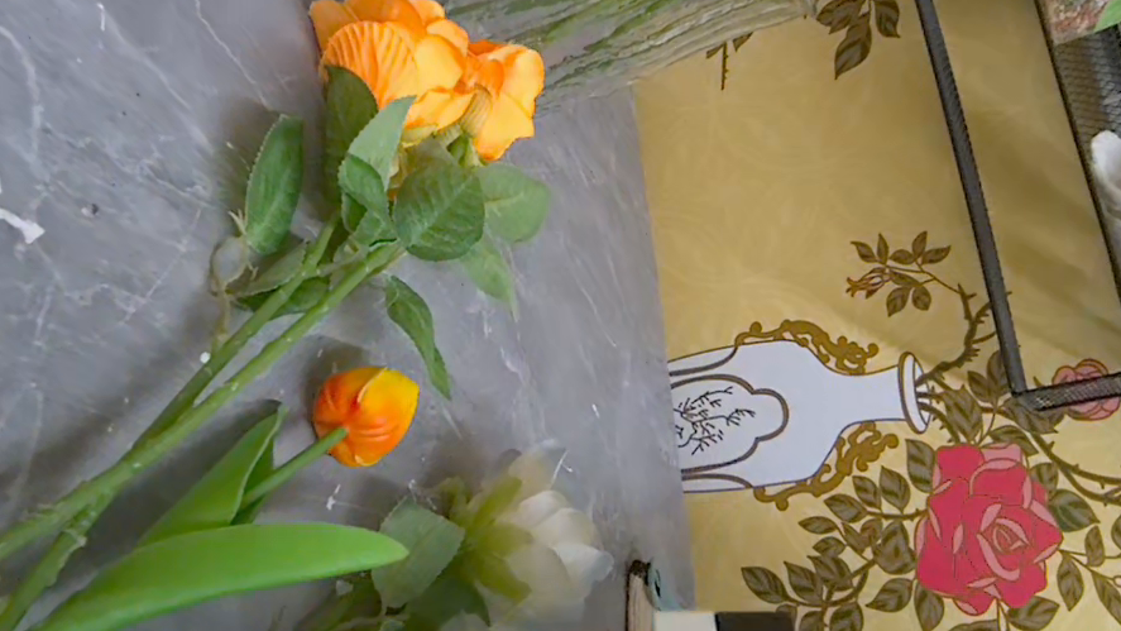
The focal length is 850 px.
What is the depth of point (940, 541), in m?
0.707
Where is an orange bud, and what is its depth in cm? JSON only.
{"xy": [365, 404], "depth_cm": 30.6}
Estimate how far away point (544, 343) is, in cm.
52.7
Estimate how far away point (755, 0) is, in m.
0.426
